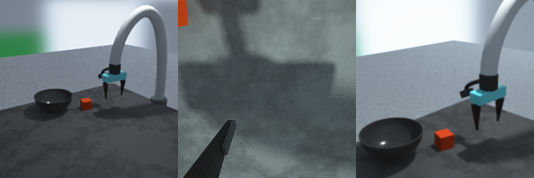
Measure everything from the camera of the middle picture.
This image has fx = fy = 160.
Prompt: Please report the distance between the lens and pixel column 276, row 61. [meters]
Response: Somewhere near 0.156 meters.

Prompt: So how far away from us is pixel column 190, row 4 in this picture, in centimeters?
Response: About 13.5 centimeters from the camera.

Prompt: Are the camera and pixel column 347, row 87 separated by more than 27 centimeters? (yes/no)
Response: No

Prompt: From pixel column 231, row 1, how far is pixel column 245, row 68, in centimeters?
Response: roughly 6.0 centimeters

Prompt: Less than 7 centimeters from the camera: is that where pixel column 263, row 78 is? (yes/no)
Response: No

